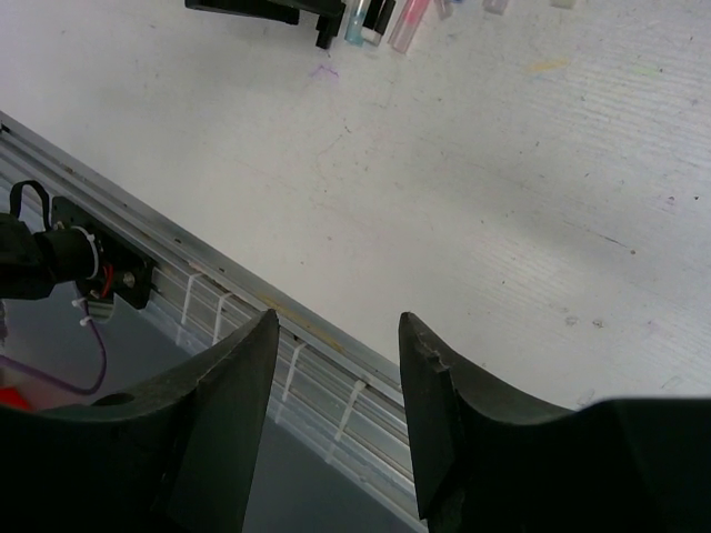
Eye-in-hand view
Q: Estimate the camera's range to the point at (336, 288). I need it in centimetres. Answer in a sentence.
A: The z-distance from the camera to the point at (336, 288) is 36.8 centimetres.
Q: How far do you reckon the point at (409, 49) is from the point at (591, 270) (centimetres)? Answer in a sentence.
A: The vector from the point at (409, 49) to the point at (591, 270) has a length of 18.9 centimetres.
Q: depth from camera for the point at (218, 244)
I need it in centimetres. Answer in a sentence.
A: The point at (218, 244) appears at a camera distance of 43.1 centimetres.
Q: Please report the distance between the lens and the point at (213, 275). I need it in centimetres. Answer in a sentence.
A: The camera sees the point at (213, 275) at a depth of 45.5 centimetres.
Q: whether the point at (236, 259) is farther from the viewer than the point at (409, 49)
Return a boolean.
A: true
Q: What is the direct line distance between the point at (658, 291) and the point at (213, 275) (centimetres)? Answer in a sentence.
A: The straight-line distance between the point at (658, 291) and the point at (213, 275) is 38.4 centimetres.
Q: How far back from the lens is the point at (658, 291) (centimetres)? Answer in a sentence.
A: The point at (658, 291) has a depth from the camera of 25.1 centimetres.
